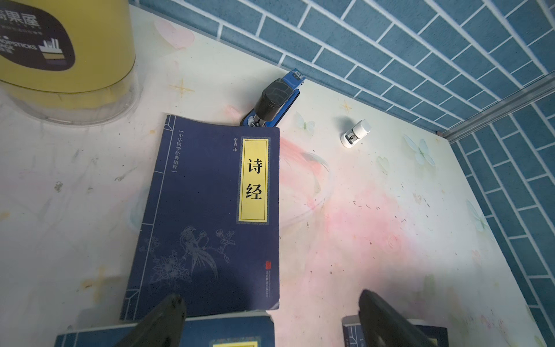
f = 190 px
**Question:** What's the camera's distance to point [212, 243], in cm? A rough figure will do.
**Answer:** around 19 cm

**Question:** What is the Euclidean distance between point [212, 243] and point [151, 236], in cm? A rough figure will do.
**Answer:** around 5 cm

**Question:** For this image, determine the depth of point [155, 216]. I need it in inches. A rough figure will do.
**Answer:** around 7 in

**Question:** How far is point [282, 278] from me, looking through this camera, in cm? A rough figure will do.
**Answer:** around 22 cm

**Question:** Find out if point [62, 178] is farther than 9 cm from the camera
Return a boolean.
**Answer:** true

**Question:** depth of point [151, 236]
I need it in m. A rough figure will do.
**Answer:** around 0.17 m

